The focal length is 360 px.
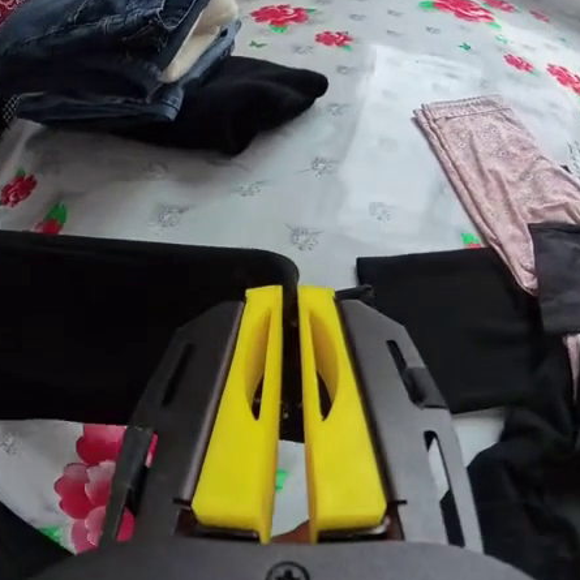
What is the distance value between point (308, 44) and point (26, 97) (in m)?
0.56

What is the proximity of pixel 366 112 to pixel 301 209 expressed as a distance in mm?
240

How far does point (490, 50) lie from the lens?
0.70 m

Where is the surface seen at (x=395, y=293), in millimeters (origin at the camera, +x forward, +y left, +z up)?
(414, -123, -4)

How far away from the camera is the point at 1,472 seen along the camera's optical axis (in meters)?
0.32

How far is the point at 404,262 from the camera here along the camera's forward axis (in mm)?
431

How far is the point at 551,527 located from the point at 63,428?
52.7 cm

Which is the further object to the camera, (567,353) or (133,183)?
(133,183)

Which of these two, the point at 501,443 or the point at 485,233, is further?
the point at 485,233

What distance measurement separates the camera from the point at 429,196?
48.8cm

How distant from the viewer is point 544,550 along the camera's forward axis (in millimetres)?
243

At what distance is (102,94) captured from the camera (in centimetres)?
40.2

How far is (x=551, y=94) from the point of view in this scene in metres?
0.63

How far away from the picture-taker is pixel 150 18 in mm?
320

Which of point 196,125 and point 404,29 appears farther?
point 404,29

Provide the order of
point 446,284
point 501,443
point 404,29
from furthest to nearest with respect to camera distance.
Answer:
1. point 404,29
2. point 446,284
3. point 501,443

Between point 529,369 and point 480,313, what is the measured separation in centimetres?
8.9

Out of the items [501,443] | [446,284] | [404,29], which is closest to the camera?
[501,443]

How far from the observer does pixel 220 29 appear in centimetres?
48.2

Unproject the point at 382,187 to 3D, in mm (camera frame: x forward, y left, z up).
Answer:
(495, -132, 145)

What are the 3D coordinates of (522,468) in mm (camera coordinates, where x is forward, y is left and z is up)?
(298, -235, -177)

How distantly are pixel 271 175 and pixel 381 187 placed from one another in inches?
6.16

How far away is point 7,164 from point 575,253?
0.95m
